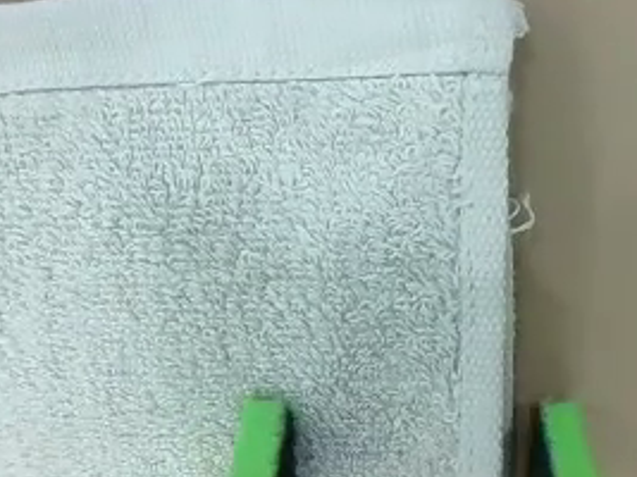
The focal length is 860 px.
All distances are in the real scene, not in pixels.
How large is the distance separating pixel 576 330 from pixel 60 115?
99mm

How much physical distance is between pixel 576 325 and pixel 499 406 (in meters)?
0.020

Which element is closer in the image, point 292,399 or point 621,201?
point 621,201

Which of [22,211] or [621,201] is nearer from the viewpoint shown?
[621,201]

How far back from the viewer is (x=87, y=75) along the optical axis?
0.149m

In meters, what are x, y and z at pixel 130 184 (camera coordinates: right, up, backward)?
(-0.034, 0.009, -0.152)

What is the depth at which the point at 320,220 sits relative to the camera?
14.7cm

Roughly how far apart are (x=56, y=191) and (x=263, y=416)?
0.184 ft

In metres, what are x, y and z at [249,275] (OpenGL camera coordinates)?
(-0.012, -0.007, -0.153)

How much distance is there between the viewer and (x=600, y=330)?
14.4 cm

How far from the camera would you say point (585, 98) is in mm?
134

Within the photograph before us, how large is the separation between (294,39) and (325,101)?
0.038 feet

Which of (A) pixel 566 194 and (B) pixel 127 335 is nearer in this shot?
(A) pixel 566 194

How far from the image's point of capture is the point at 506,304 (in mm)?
142

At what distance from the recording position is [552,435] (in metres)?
0.126

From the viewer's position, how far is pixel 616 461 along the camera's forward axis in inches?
5.93

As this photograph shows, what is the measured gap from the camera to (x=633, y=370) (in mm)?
145

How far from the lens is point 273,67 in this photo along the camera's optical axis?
0.142 meters

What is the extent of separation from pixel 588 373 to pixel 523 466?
2.2 cm

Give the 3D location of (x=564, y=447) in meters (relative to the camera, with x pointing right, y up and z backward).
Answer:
(0.036, -0.031, -0.123)

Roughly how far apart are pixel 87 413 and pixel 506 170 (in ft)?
0.312
